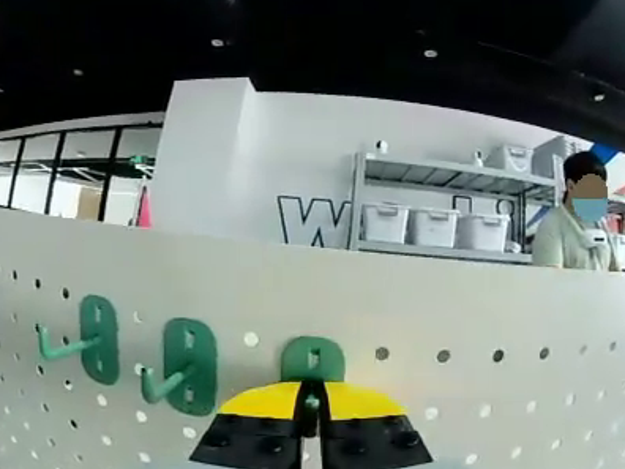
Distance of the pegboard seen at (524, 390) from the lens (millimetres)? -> approx. 116 millimetres
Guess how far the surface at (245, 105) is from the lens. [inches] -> approx. 102.6 inches
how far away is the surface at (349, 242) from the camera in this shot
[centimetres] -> approx. 202.6 centimetres
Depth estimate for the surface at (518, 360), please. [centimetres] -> approx. 11.7 centimetres
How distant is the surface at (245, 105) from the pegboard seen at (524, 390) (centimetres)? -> approx. 282.0 centimetres
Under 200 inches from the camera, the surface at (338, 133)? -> yes
